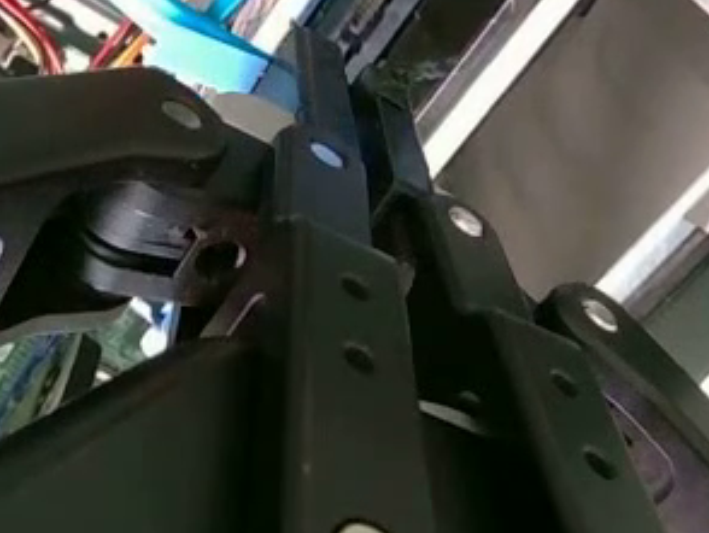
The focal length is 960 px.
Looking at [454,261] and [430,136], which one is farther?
[430,136]

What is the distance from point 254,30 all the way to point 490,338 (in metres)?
0.109

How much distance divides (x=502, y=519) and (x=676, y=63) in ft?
0.590

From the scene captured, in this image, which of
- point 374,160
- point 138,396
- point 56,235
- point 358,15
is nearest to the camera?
point 138,396

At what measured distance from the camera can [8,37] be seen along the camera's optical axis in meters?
0.303

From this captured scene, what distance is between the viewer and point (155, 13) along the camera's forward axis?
15.6cm

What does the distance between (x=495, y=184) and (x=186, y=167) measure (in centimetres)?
21.9

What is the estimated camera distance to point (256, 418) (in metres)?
0.082

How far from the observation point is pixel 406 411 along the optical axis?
0.083 m

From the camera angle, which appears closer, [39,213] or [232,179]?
[39,213]

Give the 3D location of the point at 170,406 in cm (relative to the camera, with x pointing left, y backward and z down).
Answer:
(1.5, -8.0, 1.2)

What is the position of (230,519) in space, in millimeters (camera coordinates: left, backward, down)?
(9, -73, 19)

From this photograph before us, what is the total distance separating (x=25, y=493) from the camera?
66 millimetres

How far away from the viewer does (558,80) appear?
30.4 cm

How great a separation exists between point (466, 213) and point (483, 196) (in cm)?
18.8

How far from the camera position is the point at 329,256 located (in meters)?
0.097

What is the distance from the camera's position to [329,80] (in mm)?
141

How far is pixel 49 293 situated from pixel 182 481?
0.140 ft

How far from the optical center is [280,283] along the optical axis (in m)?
0.093

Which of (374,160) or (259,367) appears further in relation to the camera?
(374,160)

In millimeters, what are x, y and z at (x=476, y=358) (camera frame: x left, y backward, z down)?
(-13, -104, 9)

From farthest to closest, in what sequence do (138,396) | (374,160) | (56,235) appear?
(374,160), (56,235), (138,396)

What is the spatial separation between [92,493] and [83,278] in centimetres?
4.5
